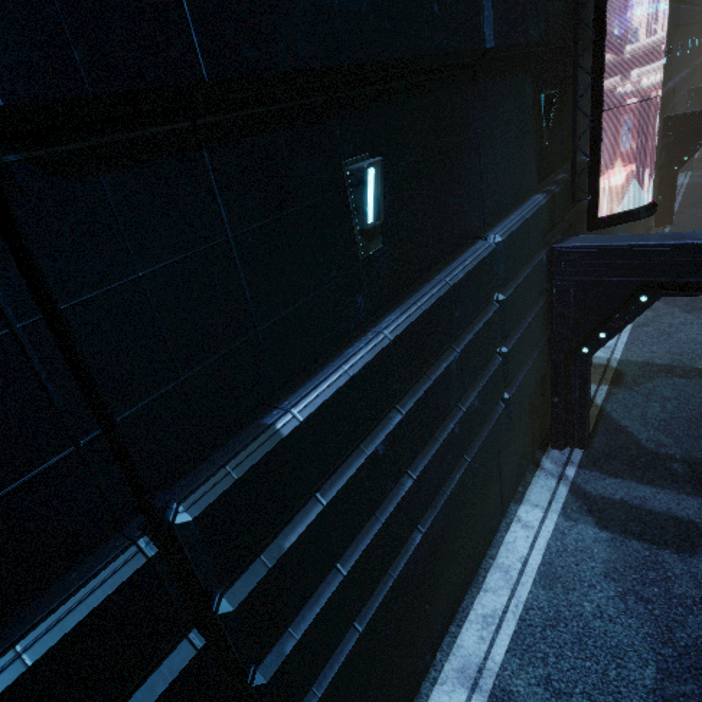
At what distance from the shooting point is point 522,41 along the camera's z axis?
6.83 meters

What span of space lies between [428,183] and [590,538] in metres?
7.48

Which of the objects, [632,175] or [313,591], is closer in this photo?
[313,591]

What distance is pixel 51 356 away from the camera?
235 cm

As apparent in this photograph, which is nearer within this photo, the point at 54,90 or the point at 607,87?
the point at 54,90

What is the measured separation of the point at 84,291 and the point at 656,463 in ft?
38.3

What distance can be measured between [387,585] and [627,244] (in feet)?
23.2

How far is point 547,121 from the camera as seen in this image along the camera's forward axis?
8678 millimetres

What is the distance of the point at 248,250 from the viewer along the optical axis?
3.40 metres

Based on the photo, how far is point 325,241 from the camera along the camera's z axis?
4.11 m

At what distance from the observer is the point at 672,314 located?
52.6ft

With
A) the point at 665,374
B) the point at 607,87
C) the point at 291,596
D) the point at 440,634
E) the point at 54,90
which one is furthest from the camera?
the point at 665,374

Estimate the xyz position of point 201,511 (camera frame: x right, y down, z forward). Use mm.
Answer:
(-1030, 1084, 3048)

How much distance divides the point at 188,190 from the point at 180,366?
1.16 meters

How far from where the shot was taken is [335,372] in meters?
4.25

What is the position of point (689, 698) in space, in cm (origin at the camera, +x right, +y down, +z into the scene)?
(455, 472, 675)

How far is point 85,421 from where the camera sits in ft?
8.34

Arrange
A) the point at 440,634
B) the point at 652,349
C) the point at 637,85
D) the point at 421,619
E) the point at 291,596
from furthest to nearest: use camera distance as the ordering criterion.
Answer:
1. the point at 637,85
2. the point at 652,349
3. the point at 440,634
4. the point at 421,619
5. the point at 291,596

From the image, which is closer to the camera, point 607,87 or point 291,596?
point 291,596

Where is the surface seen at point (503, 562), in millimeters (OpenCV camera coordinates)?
(2802, 3965, 8952)

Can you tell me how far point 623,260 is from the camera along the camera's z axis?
8.74m

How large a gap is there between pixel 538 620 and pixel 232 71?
8871mm

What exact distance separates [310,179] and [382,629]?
5.01 meters
